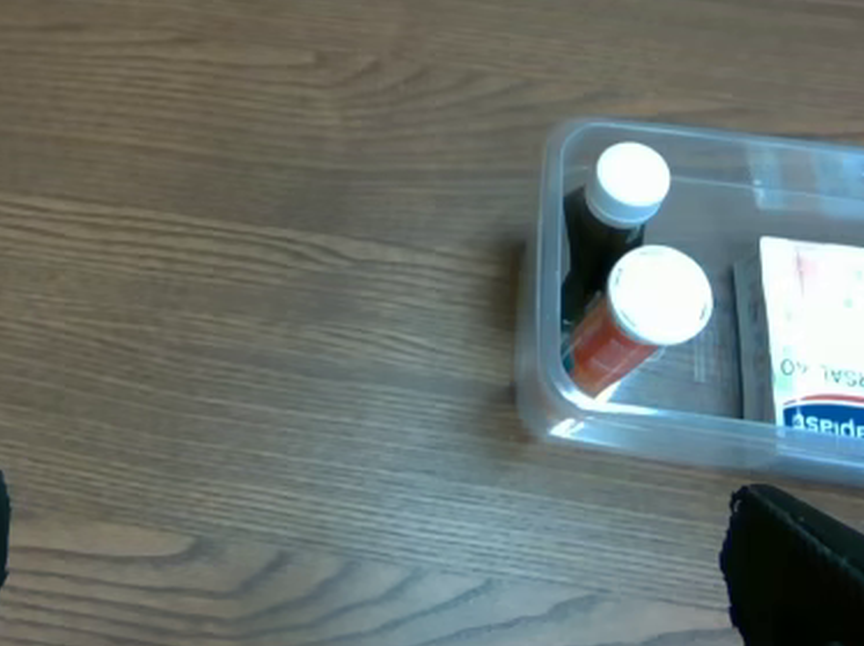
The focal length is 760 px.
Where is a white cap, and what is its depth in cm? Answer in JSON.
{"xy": [656, 279], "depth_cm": 25.1}
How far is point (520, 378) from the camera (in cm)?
38.0
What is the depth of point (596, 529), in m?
0.35
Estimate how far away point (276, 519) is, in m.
0.35
